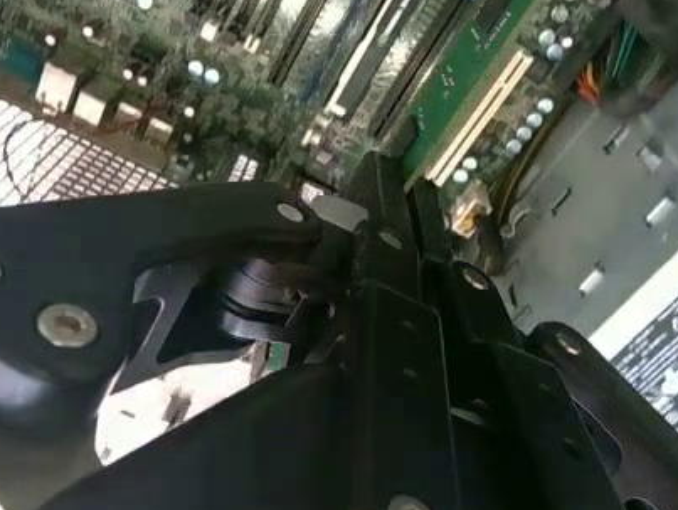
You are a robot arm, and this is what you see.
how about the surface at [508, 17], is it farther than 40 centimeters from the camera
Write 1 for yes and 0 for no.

0

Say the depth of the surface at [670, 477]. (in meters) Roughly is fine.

~0.10 meters

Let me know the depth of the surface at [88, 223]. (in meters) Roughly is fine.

~0.09 meters

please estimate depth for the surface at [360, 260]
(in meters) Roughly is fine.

~0.12 meters

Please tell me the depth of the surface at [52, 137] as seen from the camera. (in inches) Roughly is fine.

~13 inches

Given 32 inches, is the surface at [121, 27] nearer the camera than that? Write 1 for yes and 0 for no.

1

